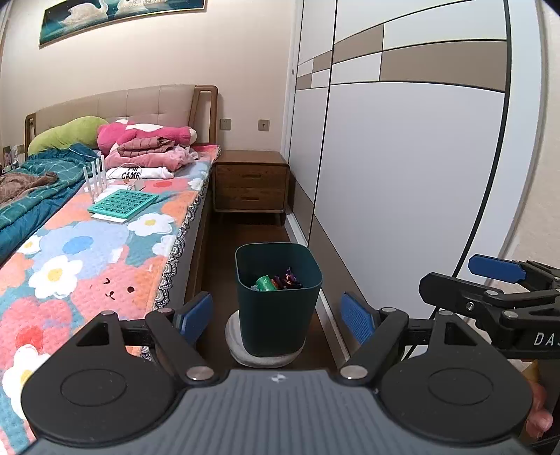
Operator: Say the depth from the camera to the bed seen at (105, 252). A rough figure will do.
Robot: 595 mm.
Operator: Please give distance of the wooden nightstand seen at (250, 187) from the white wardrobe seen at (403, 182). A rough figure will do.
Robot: 1211 mm.
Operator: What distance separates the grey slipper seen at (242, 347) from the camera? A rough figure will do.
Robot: 743 mm.
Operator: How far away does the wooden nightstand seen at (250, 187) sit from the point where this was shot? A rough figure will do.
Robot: 1659 mm.
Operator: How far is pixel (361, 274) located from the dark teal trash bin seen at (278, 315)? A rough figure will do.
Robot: 296 mm.
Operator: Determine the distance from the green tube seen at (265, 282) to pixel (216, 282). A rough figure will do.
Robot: 554 mm.
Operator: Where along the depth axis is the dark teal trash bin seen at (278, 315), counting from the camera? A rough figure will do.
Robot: 638 mm.
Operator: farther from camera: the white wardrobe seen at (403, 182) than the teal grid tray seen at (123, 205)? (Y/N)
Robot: N.
